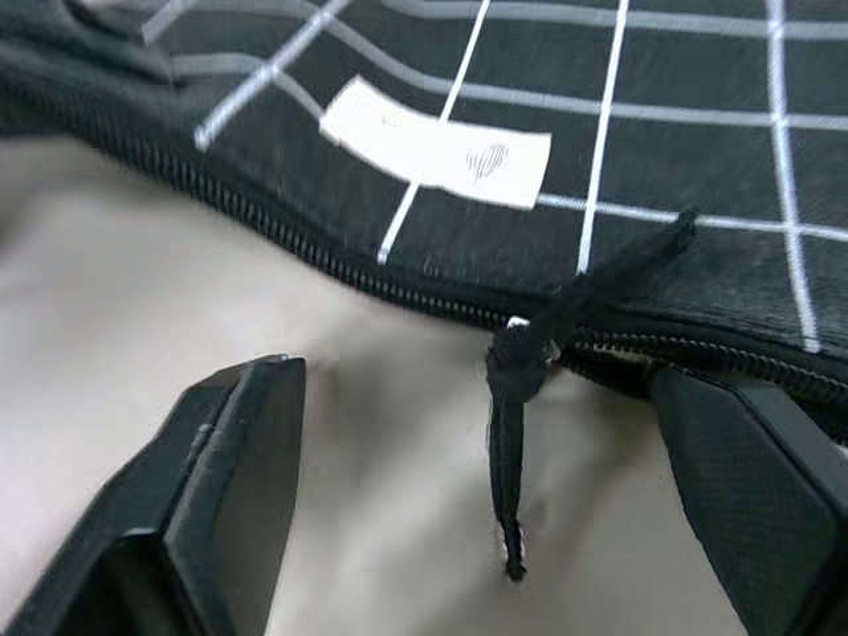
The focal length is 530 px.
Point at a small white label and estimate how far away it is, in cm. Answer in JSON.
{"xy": [486, 164], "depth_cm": 11.7}
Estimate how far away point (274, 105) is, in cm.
11.5
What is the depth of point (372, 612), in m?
0.094
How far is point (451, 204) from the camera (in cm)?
11.3
